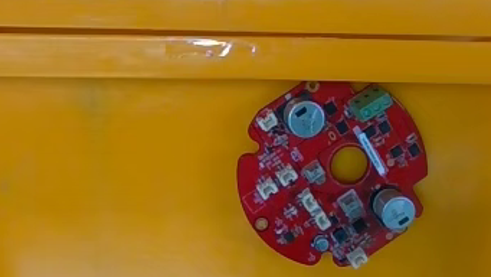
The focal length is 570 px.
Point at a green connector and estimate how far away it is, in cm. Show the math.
Position in the image: (369, 103)
Endpoints: (353, 114), (385, 92)
Apparent span = sqrt((385 - 353)^2 + (114 - 92)^2) = 39 px
Real span: about 1.7 cm
Depth = focal length * real span / apparent span = 570 * 1.7 / 39 = 24.8 cm
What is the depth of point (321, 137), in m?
0.264
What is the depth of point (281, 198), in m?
0.266
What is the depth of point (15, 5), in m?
0.190
